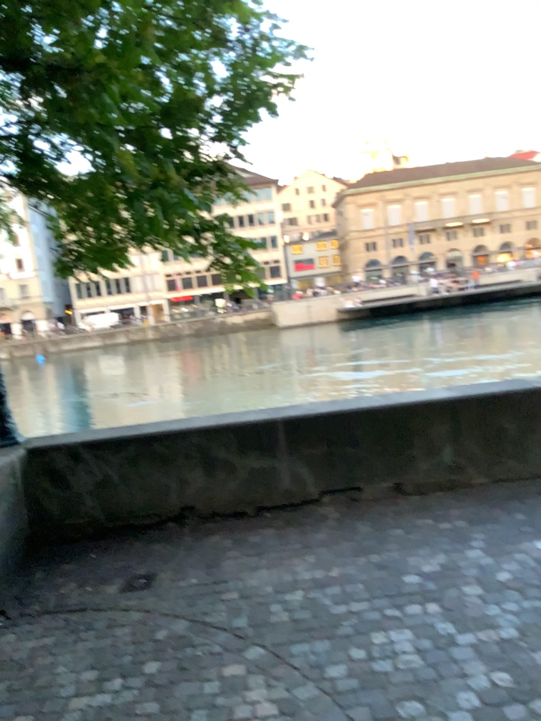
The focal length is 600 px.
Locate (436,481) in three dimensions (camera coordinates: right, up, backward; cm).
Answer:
(124, -96, -441)

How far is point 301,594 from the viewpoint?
3.19 metres

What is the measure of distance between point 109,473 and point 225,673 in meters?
2.21

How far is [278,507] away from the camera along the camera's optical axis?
4.49 meters

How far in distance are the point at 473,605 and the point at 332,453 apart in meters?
1.72

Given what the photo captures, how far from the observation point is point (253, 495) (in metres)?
4.48

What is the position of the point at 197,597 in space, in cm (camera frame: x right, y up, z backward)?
(-41, -138, -335)

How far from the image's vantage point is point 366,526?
401 centimetres

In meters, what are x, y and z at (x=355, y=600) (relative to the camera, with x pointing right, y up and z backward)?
(0.44, -1.27, -3.05)

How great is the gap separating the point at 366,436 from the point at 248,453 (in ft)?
2.91

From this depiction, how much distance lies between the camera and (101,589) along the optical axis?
367 centimetres

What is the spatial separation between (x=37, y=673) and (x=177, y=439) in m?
1.90

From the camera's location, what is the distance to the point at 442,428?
436 cm

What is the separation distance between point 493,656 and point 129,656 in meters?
1.65

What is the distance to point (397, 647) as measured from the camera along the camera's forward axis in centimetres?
258

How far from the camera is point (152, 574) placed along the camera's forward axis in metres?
3.76

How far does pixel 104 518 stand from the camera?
14.9ft
